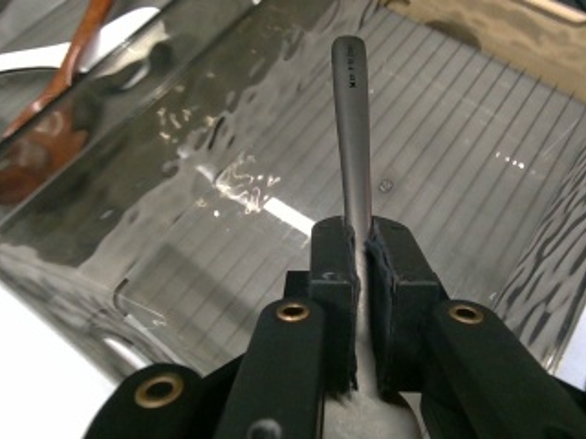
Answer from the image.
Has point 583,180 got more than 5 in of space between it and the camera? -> Yes
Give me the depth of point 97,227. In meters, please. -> Approximately 0.168 m
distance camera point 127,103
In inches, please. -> Approximately 6.6 in
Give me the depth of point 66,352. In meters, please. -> Approximately 0.188 m
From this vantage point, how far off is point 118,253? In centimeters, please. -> Approximately 18.6 cm
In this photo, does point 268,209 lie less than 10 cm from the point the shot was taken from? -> No
